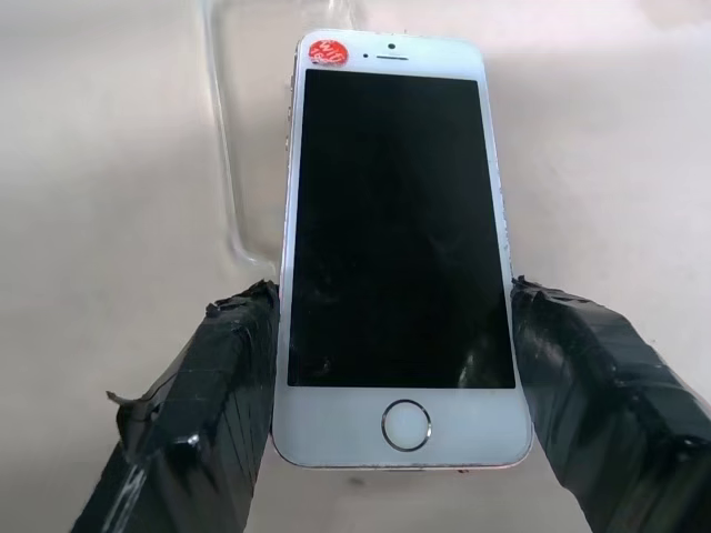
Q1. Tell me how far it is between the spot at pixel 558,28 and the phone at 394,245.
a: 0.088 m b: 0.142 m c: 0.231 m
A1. b

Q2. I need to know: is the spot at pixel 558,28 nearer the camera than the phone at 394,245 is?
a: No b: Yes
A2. a

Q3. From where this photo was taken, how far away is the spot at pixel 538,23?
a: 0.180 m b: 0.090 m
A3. a

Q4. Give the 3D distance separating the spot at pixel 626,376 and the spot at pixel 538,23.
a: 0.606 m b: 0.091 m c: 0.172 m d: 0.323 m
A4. c

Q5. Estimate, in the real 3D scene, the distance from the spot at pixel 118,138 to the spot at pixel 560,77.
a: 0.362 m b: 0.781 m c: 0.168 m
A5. c

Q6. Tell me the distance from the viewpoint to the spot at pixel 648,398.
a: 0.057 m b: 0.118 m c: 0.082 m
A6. a

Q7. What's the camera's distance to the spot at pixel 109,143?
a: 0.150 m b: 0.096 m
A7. a

